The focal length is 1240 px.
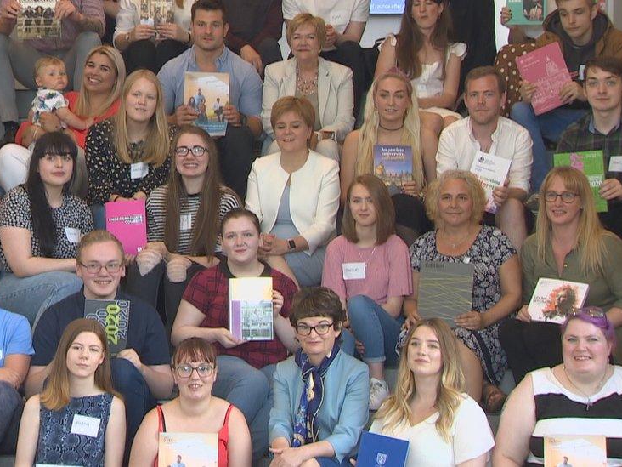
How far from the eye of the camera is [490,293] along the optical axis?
5427mm

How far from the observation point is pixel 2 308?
17.7 ft

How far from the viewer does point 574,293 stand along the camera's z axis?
5057mm

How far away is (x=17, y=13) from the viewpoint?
22.4ft

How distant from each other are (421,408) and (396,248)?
1.22m

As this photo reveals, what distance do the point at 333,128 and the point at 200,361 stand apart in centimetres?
259

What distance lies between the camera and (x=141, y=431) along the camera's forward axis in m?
4.50

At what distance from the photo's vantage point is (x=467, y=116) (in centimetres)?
651

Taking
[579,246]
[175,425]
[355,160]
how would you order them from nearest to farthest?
[175,425] → [579,246] → [355,160]

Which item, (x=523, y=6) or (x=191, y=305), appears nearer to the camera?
(x=191, y=305)

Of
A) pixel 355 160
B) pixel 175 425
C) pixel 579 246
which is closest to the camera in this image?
pixel 175 425

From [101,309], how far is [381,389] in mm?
1154

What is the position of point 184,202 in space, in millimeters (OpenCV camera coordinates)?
(-597, -145, 5851)

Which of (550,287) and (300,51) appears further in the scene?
(300,51)

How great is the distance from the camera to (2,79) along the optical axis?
269 inches

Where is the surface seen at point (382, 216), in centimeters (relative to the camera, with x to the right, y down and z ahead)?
(32, -8, 554)

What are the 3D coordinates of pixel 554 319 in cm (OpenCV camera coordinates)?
(98, 35, 504)

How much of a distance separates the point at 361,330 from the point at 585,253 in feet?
3.37

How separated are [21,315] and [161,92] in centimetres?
156

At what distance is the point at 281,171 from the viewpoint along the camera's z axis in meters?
6.18

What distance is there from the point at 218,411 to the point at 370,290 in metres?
1.17

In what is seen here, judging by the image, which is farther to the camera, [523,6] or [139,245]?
[523,6]

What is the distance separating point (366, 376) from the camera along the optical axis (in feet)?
15.4
